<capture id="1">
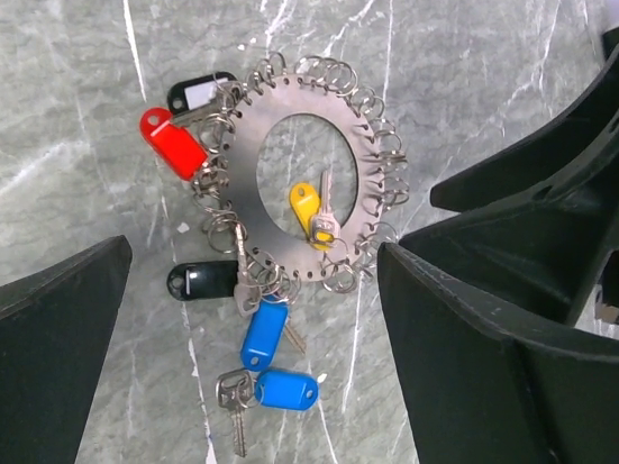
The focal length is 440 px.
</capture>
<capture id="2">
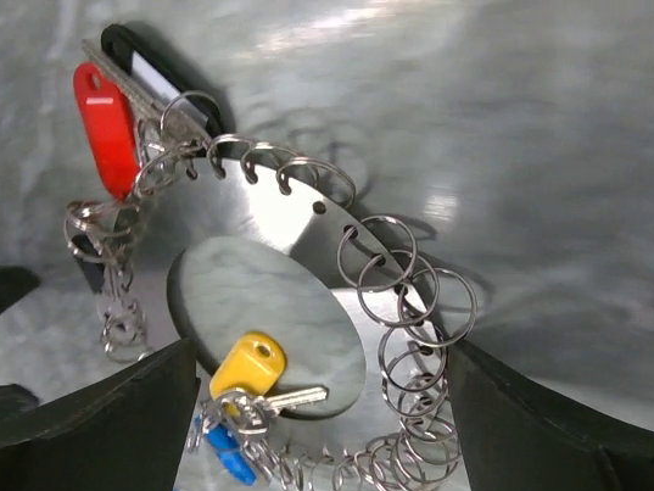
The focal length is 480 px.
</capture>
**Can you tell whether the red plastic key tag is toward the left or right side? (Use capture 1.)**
left

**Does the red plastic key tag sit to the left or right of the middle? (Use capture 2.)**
left

